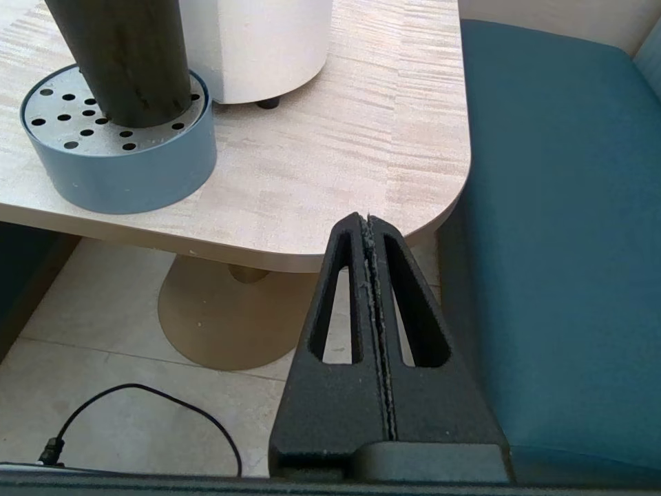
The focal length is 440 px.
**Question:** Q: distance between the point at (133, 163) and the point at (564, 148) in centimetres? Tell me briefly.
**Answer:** Approximately 85.8 centimetres.

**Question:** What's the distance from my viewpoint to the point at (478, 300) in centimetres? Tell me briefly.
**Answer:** Roughly 68.8 centimetres.

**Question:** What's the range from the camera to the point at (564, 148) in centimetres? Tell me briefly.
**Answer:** Somewhere near 88.1 centimetres.

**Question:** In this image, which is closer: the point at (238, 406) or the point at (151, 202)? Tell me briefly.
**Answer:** the point at (151, 202)

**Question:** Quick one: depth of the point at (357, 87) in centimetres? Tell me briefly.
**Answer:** It's roughly 42.4 centimetres from the lens.

